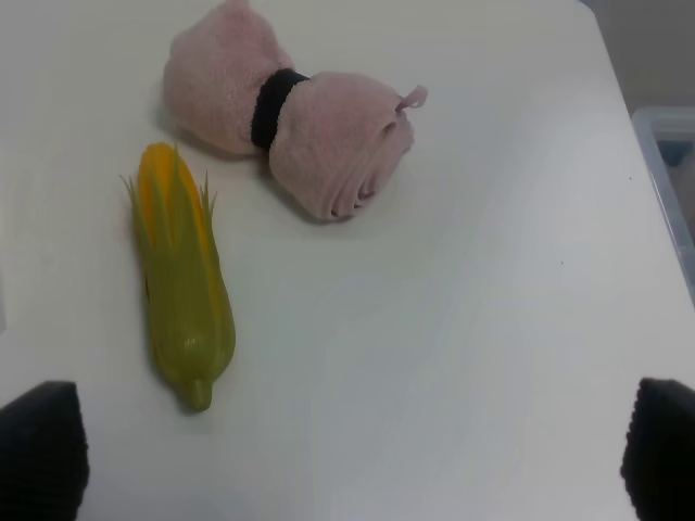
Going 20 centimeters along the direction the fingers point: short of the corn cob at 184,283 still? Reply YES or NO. YES
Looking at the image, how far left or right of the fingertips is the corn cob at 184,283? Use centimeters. 9.2 to the left
